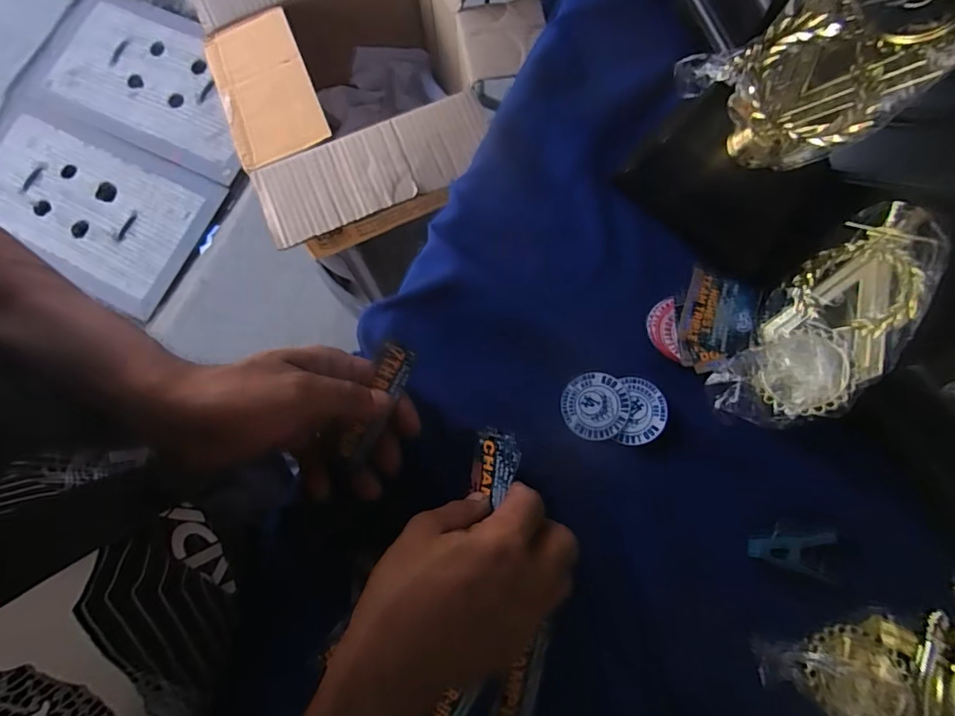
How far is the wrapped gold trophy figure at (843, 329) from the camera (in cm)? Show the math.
Edge pixels: (726, 413), (934, 216)
Physical size ~ 19.0 cm
Apparent size = sqrt((934 - 726)**2 + (413 - 216)**2) = 286 px
Focal length ~ 500 px
Depth = focal length * physical size / apparent size = 500 * 19.0 / 286 = 33.2 cm
